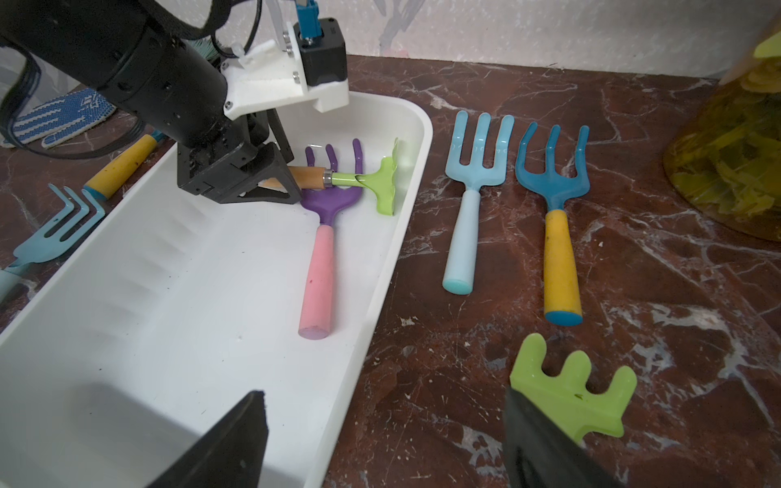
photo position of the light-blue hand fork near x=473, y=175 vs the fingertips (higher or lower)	higher
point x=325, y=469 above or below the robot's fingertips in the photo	below
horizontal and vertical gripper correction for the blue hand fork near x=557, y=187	180 millimeters to the right, then 12 millimeters up
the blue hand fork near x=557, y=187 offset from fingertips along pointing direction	219 millimeters
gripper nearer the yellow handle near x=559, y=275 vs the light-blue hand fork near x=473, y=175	the yellow handle
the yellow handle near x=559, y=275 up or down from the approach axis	down
